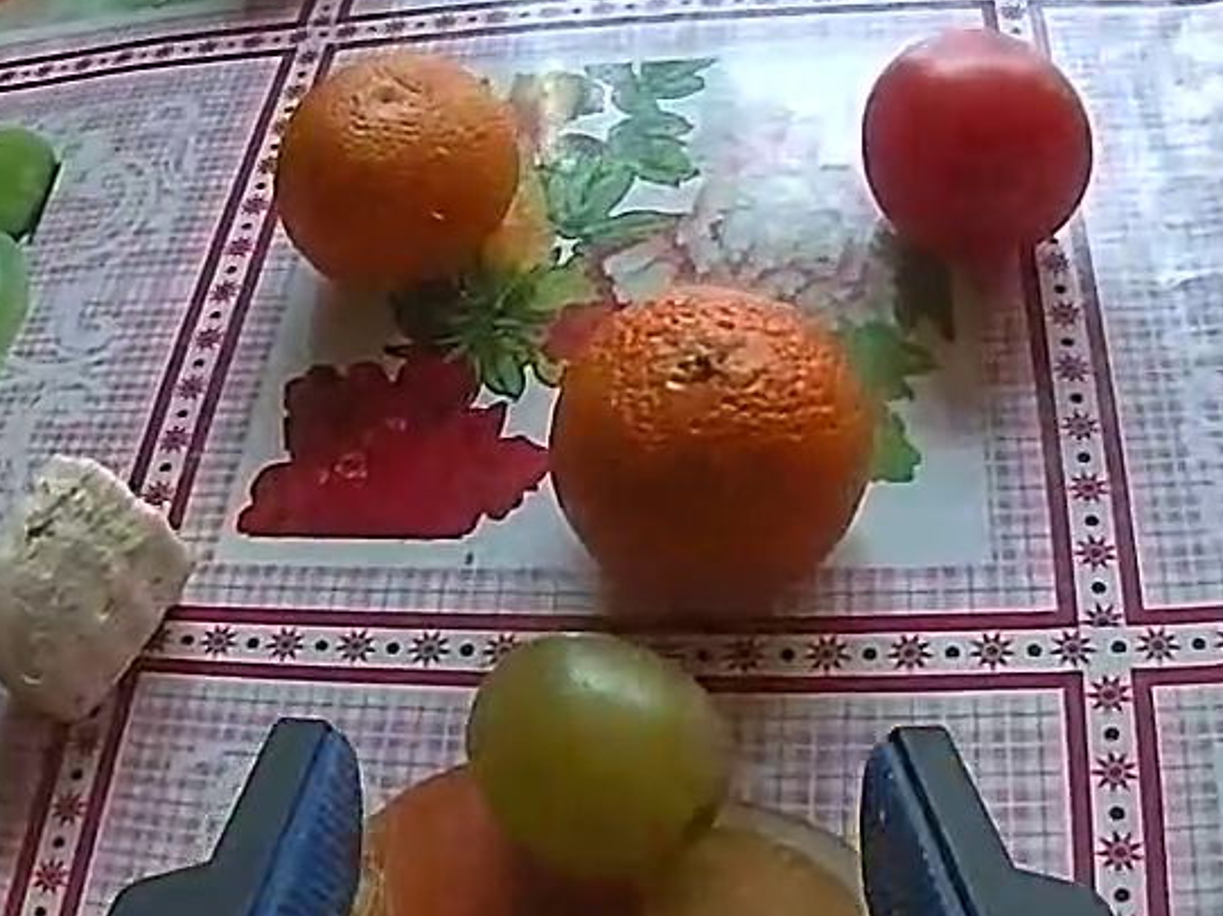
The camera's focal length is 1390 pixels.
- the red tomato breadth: 32 mm
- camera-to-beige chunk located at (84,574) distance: 158 mm
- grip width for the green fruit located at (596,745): 27 mm
